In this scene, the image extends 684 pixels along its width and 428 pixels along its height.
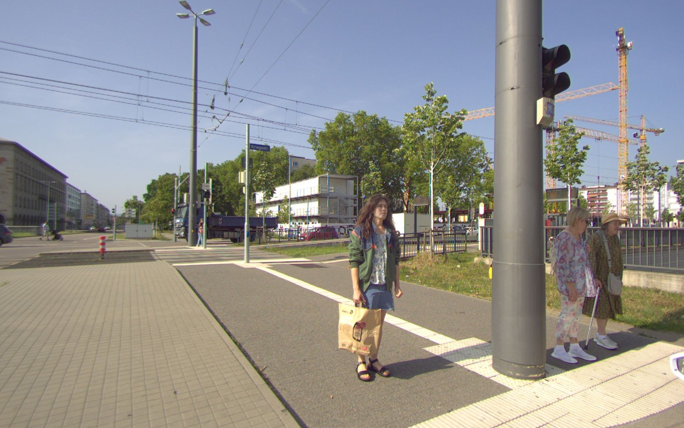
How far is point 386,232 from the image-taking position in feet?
11.1

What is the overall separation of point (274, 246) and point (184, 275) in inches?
464

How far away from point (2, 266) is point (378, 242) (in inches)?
495

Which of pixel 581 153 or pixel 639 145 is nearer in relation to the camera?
pixel 581 153

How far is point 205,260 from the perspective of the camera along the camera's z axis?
12974 mm

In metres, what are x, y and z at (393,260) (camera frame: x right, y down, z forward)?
(0.51, 0.44, 3.46)

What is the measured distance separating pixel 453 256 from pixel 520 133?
9.74m

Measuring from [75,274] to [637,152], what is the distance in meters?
30.3

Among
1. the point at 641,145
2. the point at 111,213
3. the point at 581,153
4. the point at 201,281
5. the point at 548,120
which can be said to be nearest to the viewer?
the point at 548,120

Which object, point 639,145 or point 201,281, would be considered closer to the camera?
point 201,281

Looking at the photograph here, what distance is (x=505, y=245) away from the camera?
11.1 feet

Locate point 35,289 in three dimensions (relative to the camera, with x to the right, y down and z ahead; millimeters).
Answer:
(-5631, 1326, 6522)

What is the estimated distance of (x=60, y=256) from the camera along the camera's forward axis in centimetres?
1362

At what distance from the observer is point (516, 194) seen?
3.36 meters

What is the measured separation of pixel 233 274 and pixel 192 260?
16.1 feet

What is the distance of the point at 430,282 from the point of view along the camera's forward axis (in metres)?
9.00

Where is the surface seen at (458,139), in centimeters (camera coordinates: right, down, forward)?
(378, -232, 1144)

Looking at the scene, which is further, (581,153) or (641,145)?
(641,145)

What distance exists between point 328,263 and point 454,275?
14.7 ft

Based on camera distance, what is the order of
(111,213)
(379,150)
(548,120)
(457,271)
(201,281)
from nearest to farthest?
1. (548,120)
2. (201,281)
3. (457,271)
4. (111,213)
5. (379,150)

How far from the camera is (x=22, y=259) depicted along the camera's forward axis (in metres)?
12.8

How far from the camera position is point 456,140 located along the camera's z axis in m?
11.5

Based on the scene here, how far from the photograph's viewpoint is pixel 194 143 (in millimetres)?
22713
